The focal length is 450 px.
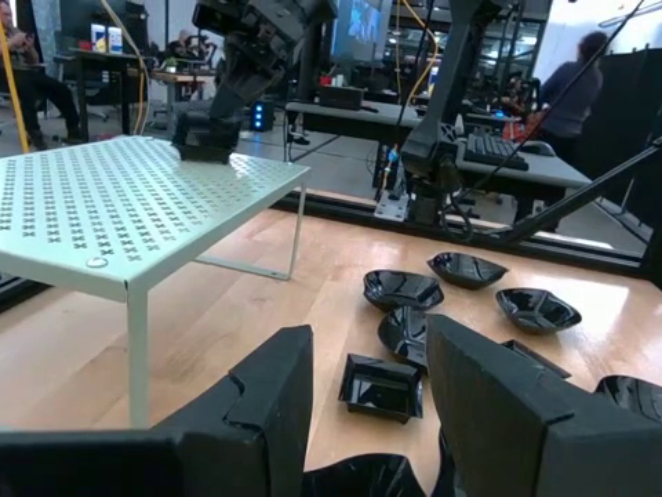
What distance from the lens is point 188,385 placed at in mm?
340

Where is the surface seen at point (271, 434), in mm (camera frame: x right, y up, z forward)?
(-9, -27, 63)

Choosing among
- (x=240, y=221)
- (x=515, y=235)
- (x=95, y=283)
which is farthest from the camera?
(x=515, y=235)

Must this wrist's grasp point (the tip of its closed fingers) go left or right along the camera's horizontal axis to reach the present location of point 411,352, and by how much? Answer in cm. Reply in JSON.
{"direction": "right", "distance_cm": 6.2}

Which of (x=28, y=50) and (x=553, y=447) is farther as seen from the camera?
(x=28, y=50)

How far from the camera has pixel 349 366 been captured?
0.362 meters

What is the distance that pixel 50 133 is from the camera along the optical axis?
3971mm

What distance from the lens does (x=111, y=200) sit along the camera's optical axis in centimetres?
29.9

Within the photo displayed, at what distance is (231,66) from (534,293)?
41.9 cm

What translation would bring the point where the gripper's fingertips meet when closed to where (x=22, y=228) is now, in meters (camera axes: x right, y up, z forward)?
(-0.175, 0.031, 0.128)

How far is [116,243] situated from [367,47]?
1089 millimetres

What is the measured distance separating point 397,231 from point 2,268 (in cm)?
60.4

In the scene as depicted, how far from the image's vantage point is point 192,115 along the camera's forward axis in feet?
1.409

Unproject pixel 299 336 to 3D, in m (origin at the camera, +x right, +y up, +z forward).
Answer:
(-0.006, -0.018, 0.092)

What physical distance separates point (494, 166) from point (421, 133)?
0.489 m

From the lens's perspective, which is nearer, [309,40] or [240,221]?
[240,221]

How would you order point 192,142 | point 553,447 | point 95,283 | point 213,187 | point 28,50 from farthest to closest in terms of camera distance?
point 28,50
point 192,142
point 213,187
point 95,283
point 553,447

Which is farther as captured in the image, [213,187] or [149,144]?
[149,144]

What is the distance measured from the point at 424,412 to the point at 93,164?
343 mm

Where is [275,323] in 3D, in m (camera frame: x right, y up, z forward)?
(-0.055, -0.074, 0.439)

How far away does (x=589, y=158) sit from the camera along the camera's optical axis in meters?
3.360

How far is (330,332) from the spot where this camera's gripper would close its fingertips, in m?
0.335

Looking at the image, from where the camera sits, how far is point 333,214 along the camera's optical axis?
0.766m

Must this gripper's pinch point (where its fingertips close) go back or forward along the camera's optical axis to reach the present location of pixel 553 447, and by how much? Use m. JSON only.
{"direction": "back", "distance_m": 0.053}

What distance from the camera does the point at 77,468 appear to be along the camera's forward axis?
0.116 feet

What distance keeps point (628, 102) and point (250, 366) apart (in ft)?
12.589

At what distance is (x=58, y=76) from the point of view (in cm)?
379.7
